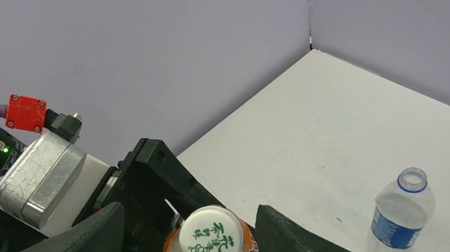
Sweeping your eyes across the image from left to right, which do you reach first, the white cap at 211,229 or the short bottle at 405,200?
the white cap
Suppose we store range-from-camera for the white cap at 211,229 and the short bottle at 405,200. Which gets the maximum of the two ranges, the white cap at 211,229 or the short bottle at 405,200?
the short bottle
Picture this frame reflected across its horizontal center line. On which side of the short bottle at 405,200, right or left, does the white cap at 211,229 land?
left
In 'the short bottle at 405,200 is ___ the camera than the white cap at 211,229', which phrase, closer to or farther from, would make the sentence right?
farther from
